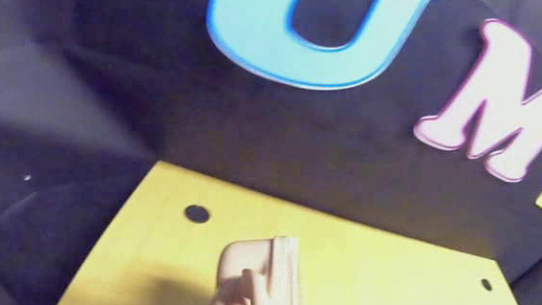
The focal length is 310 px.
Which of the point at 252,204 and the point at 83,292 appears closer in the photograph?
the point at 83,292

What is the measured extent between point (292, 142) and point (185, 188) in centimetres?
24.7

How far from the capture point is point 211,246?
50.0 centimetres

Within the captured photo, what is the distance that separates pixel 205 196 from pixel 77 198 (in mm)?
281

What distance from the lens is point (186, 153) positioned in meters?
0.60

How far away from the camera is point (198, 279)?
427 mm

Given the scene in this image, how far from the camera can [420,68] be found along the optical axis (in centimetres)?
40.6

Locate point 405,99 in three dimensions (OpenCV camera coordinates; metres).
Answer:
(0.212, -0.100, 0.446)

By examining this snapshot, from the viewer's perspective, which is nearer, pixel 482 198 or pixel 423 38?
pixel 423 38

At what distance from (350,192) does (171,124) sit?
38.3 cm

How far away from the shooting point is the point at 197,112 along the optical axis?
0.53 meters

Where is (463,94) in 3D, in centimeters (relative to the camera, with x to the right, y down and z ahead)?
(30.4, -11.6, 41.4)

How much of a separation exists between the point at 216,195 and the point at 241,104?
23.4 cm

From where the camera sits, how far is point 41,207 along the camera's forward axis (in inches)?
19.03

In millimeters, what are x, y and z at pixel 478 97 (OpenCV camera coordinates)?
(334, -114, 408)

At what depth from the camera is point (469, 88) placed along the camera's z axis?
404 millimetres

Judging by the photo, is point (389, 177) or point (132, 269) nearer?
point (132, 269)

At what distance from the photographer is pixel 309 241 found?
1.957 feet

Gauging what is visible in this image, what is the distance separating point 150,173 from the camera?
2.021 ft

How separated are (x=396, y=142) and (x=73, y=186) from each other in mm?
658
